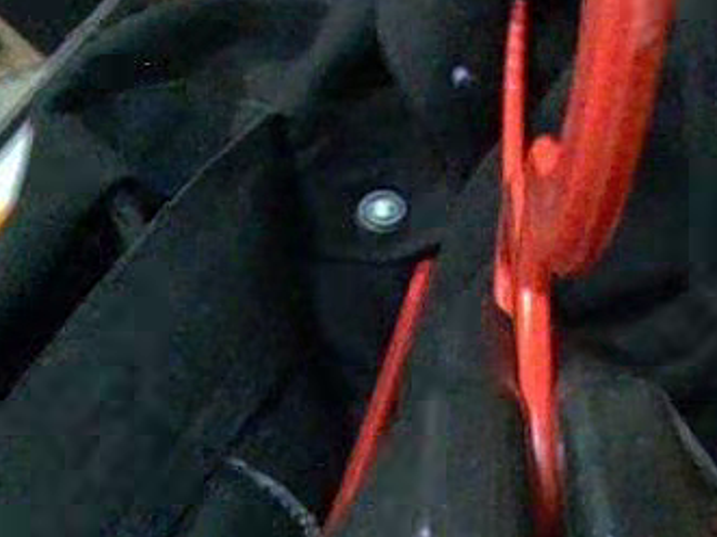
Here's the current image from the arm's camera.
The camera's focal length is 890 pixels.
Measured from the camera, the farther of pixel 263,466 and pixel 546,362 is pixel 263,466.
Measured from the camera, the farther of pixel 72,397 and pixel 523,535 is pixel 72,397.
Measured from the camera, the farther of pixel 406,163 and pixel 423,122 is pixel 406,163.
The real-world distance between pixel 72,397 and pixel 423,122 is approximately 6.5 centimetres.
Measured from the camera, pixel 551,440 is 6.6 centimetres away.
Measured point to point, pixel 546,362 and pixel 406,163 are 9.1 centimetres apart.
